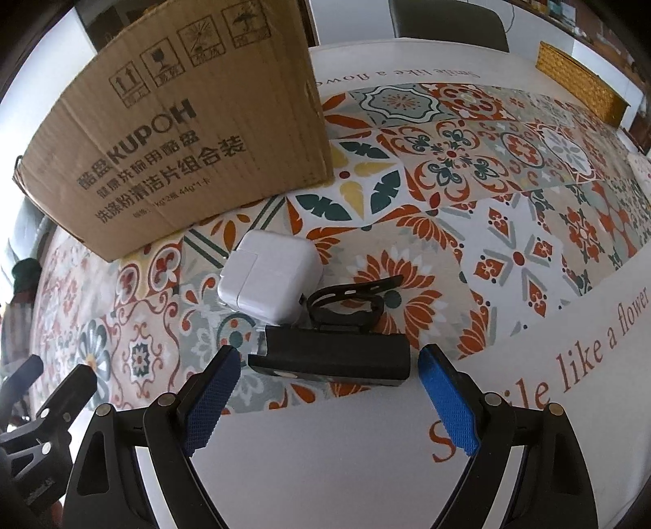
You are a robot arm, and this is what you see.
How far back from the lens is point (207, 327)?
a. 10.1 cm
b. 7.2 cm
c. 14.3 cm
c
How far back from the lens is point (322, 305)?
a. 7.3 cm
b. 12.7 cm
b
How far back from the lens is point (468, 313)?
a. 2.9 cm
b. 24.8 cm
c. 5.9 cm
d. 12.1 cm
d
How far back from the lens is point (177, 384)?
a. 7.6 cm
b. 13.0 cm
b
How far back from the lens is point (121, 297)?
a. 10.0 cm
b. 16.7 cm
b
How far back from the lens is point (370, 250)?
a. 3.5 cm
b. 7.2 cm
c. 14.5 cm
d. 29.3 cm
c
